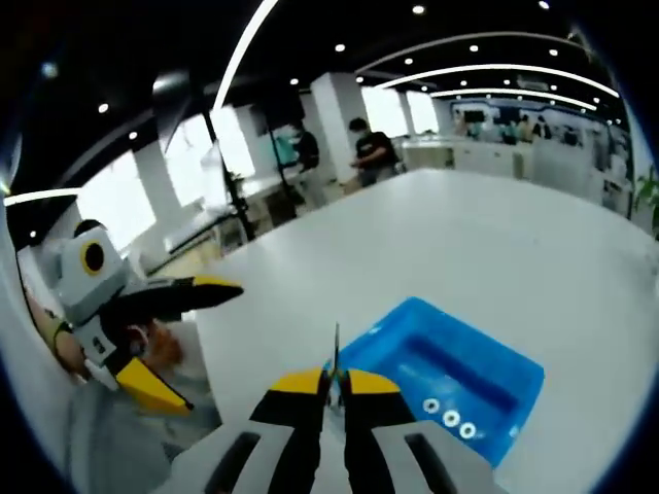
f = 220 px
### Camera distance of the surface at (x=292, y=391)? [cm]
7.5 cm.

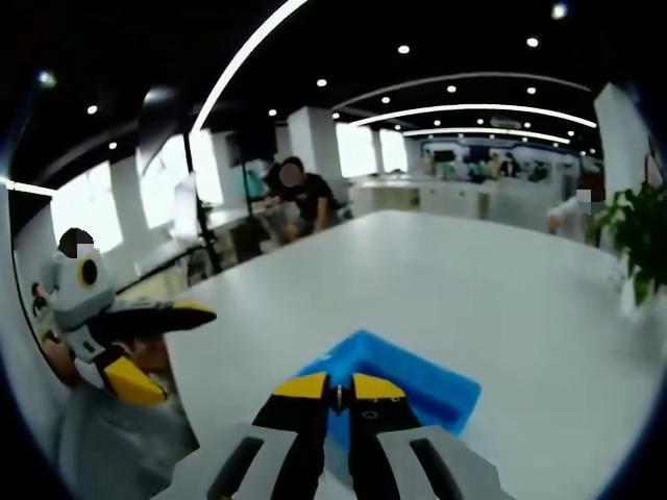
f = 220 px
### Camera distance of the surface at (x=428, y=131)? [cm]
461.4 cm.

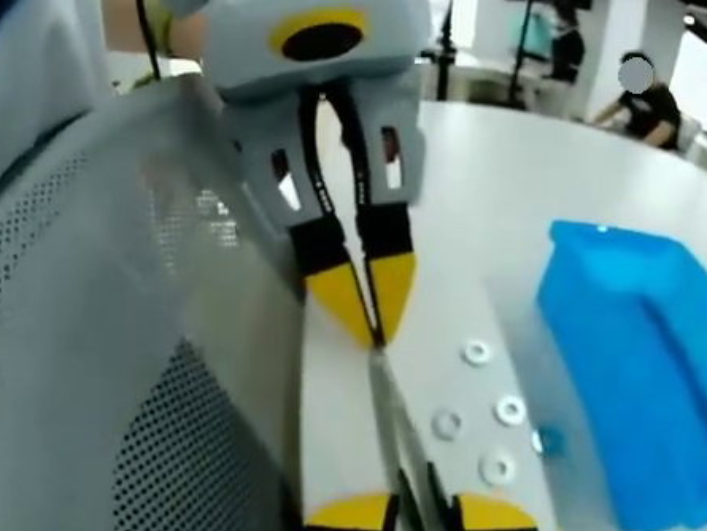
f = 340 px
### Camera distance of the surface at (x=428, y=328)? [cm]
17.7 cm.

